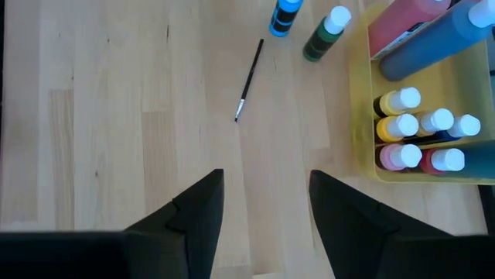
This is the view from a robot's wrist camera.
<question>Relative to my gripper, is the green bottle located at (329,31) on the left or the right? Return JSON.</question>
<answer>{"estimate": "right"}</answer>
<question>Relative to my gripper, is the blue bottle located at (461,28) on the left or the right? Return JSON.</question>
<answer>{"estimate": "right"}</answer>
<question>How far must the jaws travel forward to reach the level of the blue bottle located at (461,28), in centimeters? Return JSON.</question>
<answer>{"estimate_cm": 21.3}</answer>
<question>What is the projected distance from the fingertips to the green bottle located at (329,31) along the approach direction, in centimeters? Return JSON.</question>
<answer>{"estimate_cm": 26.0}</answer>
